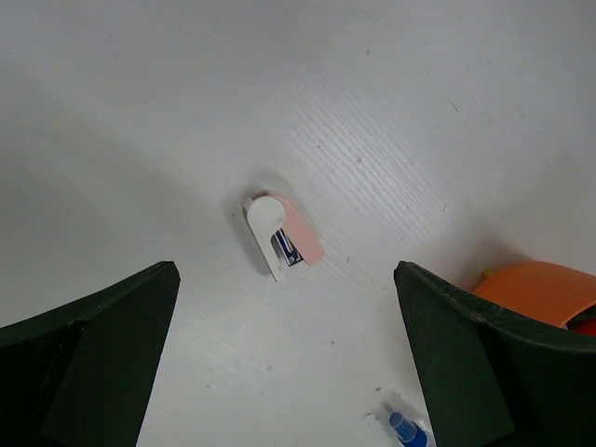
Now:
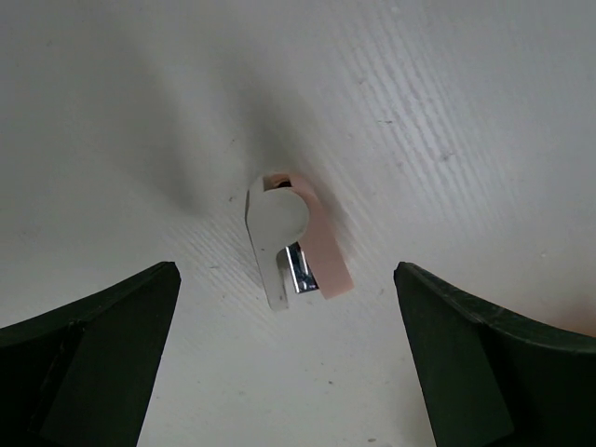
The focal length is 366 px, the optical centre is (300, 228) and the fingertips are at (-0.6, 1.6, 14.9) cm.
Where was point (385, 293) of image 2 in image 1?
[350, 261]
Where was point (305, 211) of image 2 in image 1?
[281, 208]
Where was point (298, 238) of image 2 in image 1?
[281, 225]
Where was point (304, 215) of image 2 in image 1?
[281, 210]
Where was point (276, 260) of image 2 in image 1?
[271, 243]
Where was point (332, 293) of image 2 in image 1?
[314, 262]
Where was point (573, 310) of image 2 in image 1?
[481, 245]
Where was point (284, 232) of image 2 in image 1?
[271, 223]
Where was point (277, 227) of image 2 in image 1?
[266, 220]
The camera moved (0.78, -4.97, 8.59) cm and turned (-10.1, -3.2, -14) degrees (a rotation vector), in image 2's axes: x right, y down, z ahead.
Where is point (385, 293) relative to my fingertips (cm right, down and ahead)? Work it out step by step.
Match in image 1: (350, 261)
Lens distortion: small
Corrected for the turn = (350, 261) rotated by (10.1, 3.2, 14) degrees = (369, 211)
Parallax in y = 211 - 293 = -82 px
Pixels from centre = 211 - 228 = -17 px
Depth = (focal length * move down - pixels from centre * move ahead) / parallax = (366 * (-4.97) - (-17) * 8.59) / (-82) = (-1819.02 - (-146.03)) / (-82) = -1672.99 / (-82) = 20.4 cm
Right of the camera = (x - centre x) * depth / focal length = (385 - 300) * 20.4 / 366 = 4.7 cm
Down from the camera = (y - centre y) * depth / focal length = (293 - 228) * 20.4 / 366 = 3.6 cm
From the fingertips = (right, down, depth) - fingertips = (4.7, 3.6, 20.4) - (-0.6, 1.6, 14.9) = (5.3, 2.0, 5.5) cm
If I closed now, would that point be between the fingertips? no
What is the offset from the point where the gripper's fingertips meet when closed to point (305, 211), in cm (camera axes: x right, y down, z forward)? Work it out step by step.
Match in image 1: (281, 208)
Lens distortion: small
Corrected for the turn = (281, 208) rotated by (10.1, 3.2, 14) degrees = (315, 141)
Parallax in y = 141 - 211 = -70 px
Pixels from centre = 141 - 228 = -87 px
Depth = (focal length * move down - pixels from centre * move ahead) / parallax = (366 * (-4.97) - (-87) * 8.59) / (-70) = (-1819.02 - (-747.33)) / (-70) = -1071.69 / (-70) = 15.3 cm
Right of the camera = (x - centre x) * depth / focal length = (305 - 300) * 15.3 / 366 = 0.2 cm
Down from the camera = (y - centre y) * depth / focal length = (211 - 228) * 15.3 / 366 = -0.7 cm
From the fingertips = (right, down, depth) - fingertips = (0.2, -0.7, 15.3) - (-0.6, 1.6, 14.9) = (0.8, -2.3, 0.4) cm
If I closed now, would that point be between the fingertips? no
